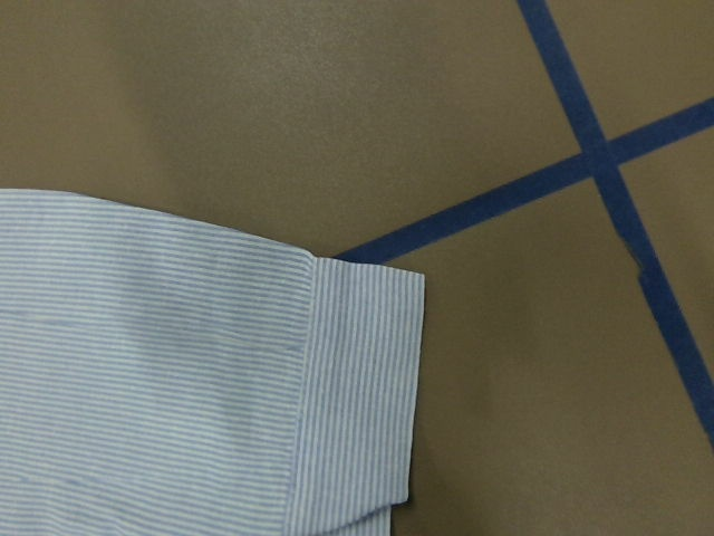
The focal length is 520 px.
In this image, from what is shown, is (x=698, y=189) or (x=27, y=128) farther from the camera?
(x=27, y=128)

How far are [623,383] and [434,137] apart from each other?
0.118 m

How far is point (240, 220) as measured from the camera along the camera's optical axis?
0.209 meters

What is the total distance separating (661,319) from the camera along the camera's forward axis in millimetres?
193

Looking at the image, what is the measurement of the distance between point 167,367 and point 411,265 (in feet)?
0.347

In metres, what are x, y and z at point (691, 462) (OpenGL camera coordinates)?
(0.125, -0.074, -0.192)

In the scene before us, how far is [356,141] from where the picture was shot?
20.5 cm

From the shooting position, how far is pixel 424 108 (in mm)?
203

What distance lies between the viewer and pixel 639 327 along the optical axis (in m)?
0.195

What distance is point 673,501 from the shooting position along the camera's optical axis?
0.193m

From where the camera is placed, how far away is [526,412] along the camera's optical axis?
0.199m

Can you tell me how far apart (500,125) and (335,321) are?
0.099 m

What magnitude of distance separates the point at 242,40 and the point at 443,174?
0.099m

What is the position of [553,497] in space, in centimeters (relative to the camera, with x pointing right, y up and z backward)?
(7.5, -8.8, -19.7)

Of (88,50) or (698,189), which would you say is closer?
(698,189)

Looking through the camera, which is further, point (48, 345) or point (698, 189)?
point (48, 345)

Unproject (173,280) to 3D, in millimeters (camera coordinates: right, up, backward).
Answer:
(-74, -6, -207)

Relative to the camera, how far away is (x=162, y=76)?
21.3 centimetres

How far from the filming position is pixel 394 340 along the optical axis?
7.80 inches

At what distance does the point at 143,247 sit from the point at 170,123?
0.052m

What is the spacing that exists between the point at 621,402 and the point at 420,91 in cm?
14.3
